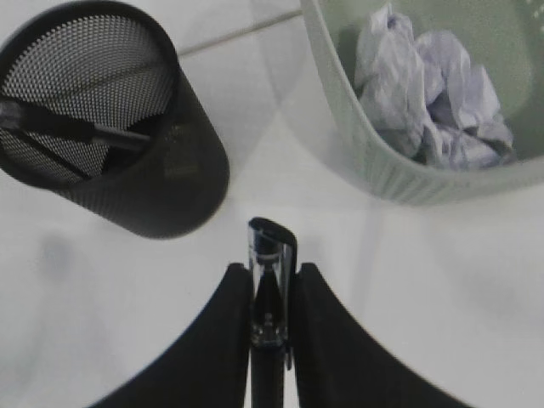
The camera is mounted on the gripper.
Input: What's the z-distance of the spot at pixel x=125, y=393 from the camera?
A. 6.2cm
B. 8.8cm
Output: A
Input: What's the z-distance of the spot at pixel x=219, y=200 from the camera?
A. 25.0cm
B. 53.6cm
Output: A
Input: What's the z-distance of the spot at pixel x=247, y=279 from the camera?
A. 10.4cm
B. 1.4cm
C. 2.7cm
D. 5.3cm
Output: A
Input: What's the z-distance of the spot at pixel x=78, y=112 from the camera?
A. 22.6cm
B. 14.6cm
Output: A
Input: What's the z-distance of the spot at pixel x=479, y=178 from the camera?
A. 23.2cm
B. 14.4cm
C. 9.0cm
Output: B
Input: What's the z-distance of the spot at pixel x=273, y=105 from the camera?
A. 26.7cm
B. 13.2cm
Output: A
